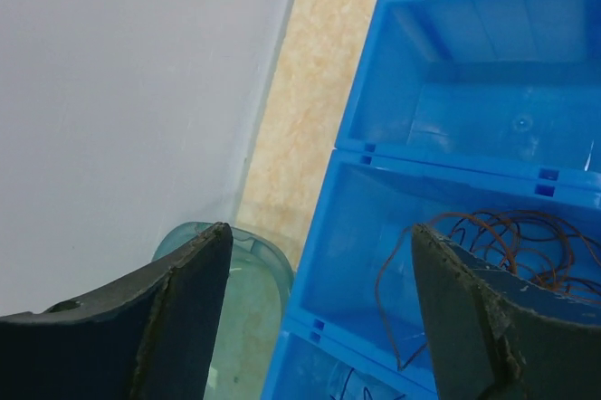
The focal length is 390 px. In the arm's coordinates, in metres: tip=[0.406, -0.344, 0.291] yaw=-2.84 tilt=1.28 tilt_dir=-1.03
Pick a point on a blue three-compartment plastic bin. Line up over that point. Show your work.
Blue three-compartment plastic bin: pixel (523, 96)
Spot straight below the gripper: (505, 279)
Error right in the picture ≈ 0.041 m
Error up in the picture ≈ 0.169 m
Picture right, in the arm's axes = (cos(yaw), sin(yaw)) = (cos(-2.84), sin(-2.84)) = (-0.955, -0.297)
Picture up, in the arm's axes = (-sin(yaw), cos(yaw)) = (0.297, -0.955)
Move = error right × picture right + error up × picture up = 0.041 × (-0.955, -0.297) + 0.169 × (0.297, -0.955) = (0.011, -0.174) m
New position = tip + move = (0.406, -0.344) + (0.011, -0.174) = (0.417, -0.518) m
Length of the move = √(0.011² + (-0.174)²) = 0.174 m
Lined up already (within 0.02 m)? 0.174 ≥ 0.02, so no
